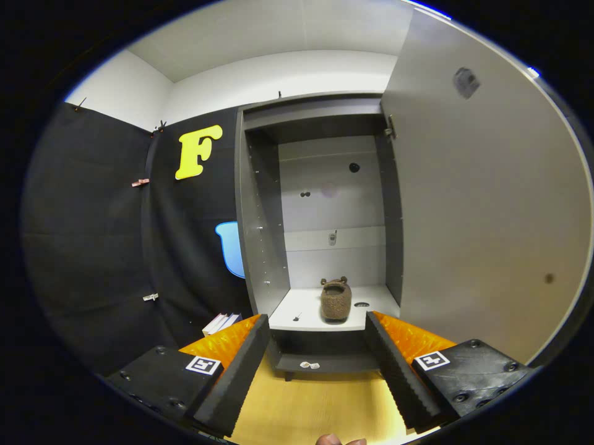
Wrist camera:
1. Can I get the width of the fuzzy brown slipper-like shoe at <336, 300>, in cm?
7.0
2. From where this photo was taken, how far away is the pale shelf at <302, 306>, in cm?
52.0
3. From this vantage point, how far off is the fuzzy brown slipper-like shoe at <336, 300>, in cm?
43.1
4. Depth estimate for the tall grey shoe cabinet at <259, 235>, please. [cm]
47.3
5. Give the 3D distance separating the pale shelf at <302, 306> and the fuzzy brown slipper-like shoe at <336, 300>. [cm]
13.5
